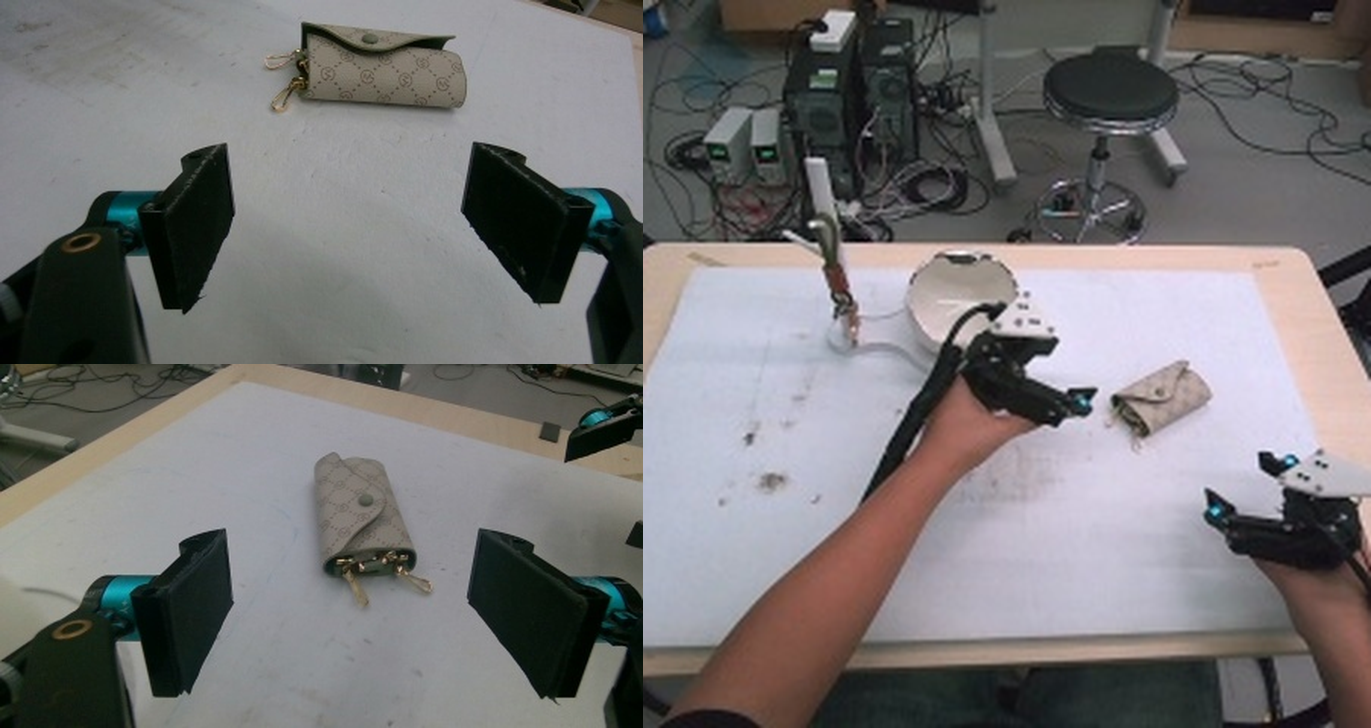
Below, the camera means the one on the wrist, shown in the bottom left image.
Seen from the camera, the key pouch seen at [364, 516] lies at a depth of 22.5 centimeters.
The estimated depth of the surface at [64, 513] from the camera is 26.2 centimeters.
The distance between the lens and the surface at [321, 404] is 40.9 centimeters.
